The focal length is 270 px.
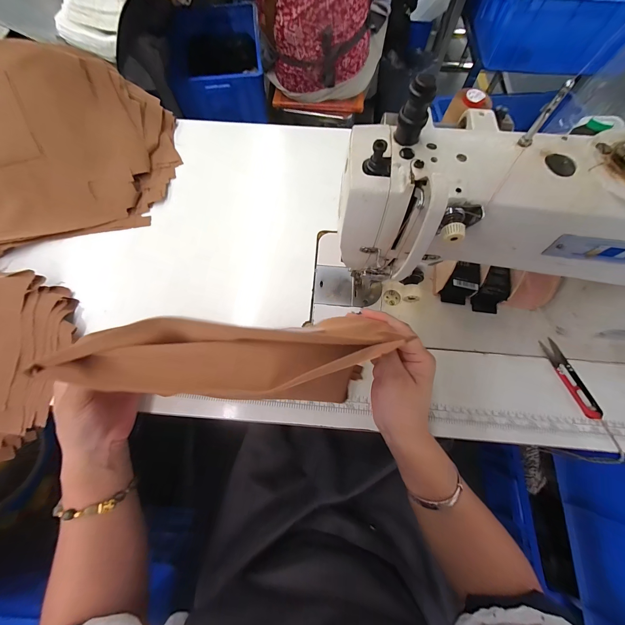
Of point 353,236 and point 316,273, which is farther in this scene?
point 316,273

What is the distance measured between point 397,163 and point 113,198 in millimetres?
457

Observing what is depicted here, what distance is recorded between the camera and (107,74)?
0.438 metres

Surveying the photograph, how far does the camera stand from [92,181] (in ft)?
1.405

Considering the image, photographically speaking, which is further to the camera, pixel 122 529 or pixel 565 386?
pixel 565 386

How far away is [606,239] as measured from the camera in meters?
0.203

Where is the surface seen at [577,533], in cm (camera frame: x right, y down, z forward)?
(48.9, 40.8, 50.0)

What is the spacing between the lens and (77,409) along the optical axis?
0.270 metres

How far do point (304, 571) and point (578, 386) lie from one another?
16.37 inches

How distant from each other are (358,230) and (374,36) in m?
1.100

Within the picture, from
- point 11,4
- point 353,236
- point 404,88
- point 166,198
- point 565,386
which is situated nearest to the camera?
point 353,236

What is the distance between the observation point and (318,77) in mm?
848

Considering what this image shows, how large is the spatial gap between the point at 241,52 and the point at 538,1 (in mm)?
1054

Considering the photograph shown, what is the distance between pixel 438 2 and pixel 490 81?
525mm

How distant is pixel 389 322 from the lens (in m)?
0.267

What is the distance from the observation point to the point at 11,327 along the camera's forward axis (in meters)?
0.354

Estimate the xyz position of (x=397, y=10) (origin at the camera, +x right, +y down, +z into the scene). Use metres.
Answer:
(0.314, -1.112, 0.996)

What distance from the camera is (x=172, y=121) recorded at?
0.512 metres

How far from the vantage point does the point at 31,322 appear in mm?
359

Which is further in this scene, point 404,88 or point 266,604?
point 404,88

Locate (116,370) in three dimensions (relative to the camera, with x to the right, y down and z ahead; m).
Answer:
(-0.180, 0.053, 0.248)

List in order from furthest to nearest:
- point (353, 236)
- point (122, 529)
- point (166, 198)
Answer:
point (166, 198)
point (122, 529)
point (353, 236)

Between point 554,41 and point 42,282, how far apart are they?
1.498 meters
